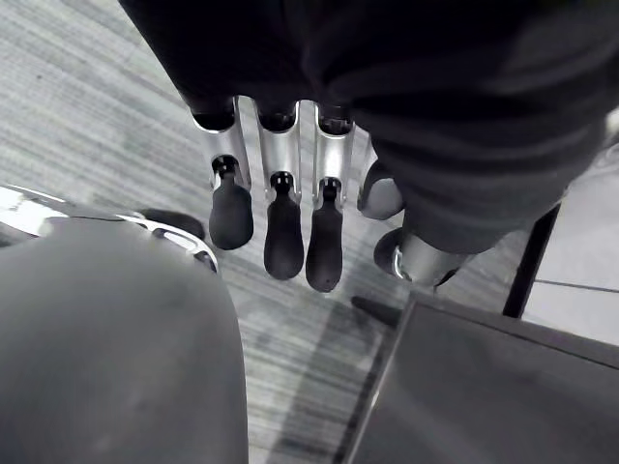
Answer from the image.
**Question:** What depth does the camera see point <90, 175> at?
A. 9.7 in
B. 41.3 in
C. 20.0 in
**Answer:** C.

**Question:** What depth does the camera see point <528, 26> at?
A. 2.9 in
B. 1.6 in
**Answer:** B.

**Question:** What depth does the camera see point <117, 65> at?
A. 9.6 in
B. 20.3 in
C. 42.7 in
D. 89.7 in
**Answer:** B.

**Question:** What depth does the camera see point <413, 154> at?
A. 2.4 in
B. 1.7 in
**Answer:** A.

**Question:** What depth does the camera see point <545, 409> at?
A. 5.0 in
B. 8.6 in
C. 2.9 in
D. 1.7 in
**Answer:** B.

